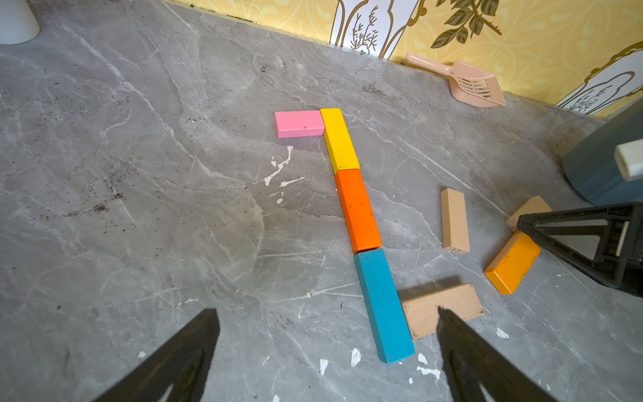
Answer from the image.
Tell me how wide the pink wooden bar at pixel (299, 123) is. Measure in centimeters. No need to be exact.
3cm
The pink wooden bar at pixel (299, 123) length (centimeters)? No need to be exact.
6cm
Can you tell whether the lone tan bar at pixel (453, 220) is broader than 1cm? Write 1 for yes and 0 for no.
1
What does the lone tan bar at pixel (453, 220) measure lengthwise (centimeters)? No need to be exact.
8cm
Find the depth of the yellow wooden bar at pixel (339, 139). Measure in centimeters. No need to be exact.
29cm
